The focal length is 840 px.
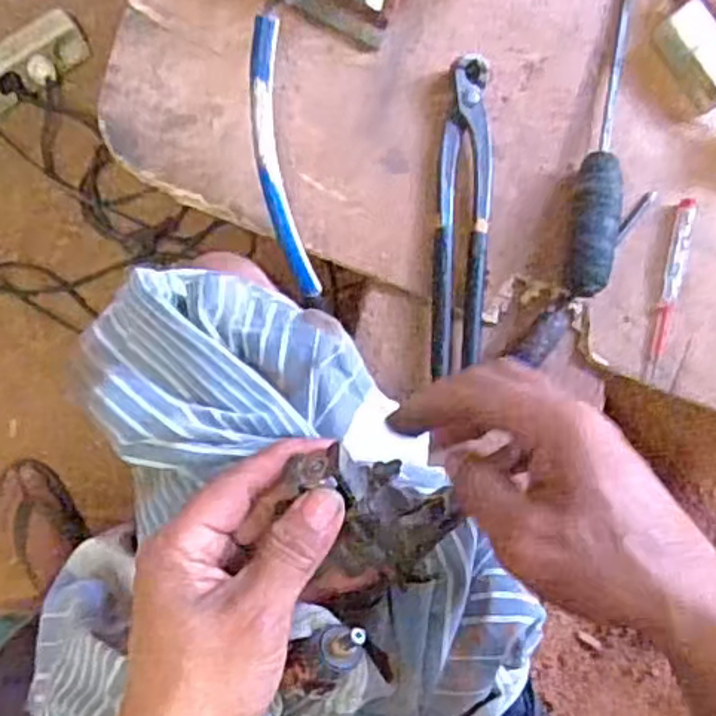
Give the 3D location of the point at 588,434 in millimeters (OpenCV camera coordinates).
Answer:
(93, 31, 331)

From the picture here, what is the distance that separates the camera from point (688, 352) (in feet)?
2.098

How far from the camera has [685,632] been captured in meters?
0.302

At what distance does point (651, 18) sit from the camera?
65.0cm

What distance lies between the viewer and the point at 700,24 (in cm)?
63.1

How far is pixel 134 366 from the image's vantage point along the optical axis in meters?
0.510

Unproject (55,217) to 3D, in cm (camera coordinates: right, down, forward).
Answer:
(-42.1, -18.5, 127.2)

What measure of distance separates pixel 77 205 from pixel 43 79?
0.164m

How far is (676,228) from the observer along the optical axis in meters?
0.630

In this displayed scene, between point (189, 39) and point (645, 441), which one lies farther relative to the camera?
point (645, 441)

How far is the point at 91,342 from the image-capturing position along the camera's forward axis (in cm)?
54.0

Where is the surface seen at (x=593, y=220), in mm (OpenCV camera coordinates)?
(164, -91, 598)

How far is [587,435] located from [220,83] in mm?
400

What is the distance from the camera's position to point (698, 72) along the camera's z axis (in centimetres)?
63.8

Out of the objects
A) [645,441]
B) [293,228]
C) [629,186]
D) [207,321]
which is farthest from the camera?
[645,441]

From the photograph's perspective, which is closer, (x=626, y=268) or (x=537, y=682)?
(x=626, y=268)

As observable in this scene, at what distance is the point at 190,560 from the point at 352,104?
1.251 feet

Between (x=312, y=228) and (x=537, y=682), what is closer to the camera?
(x=312, y=228)

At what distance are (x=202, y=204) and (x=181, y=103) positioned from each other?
6.6cm

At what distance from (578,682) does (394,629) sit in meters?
0.392

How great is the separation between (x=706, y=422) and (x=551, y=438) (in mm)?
476

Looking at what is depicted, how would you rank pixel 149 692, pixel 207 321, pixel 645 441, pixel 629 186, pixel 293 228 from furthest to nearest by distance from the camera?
1. pixel 645 441
2. pixel 629 186
3. pixel 293 228
4. pixel 207 321
5. pixel 149 692

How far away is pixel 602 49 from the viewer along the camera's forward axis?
0.649 m
